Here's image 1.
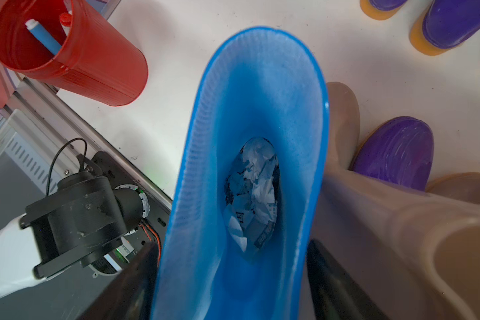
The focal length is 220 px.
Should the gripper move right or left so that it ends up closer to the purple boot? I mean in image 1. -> right
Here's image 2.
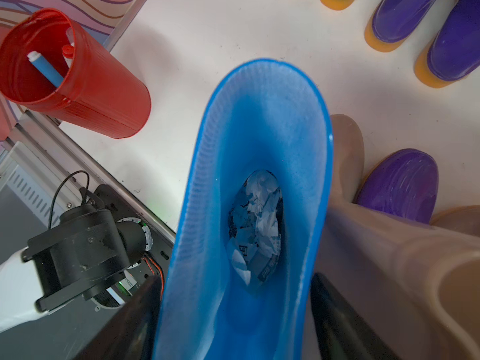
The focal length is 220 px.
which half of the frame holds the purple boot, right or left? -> right
